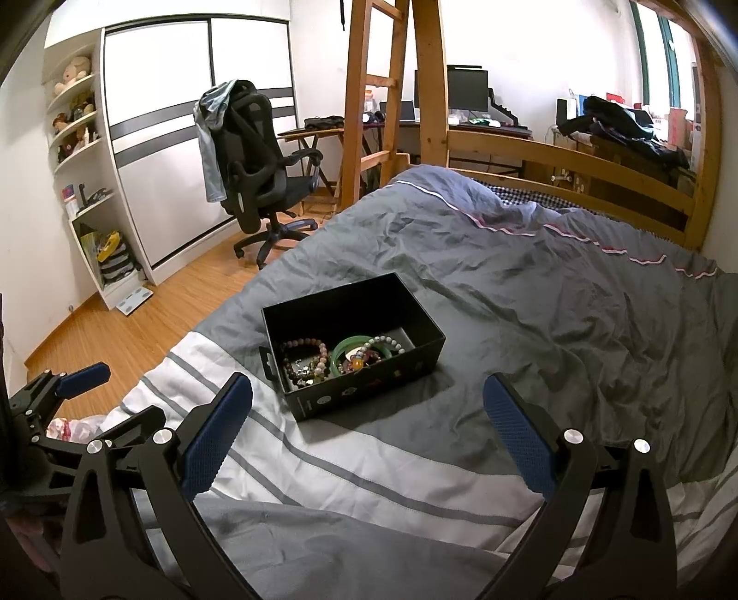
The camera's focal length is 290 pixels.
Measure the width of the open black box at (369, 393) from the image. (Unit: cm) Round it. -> 13 cm.
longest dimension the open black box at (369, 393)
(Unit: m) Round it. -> 0.19 m.
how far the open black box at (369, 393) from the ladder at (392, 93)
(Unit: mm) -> 934 mm.
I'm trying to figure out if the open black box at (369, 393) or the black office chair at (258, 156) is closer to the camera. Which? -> The open black box.
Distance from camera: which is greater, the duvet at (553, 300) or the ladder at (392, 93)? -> The ladder.
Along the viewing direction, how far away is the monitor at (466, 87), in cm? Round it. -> 145 cm.
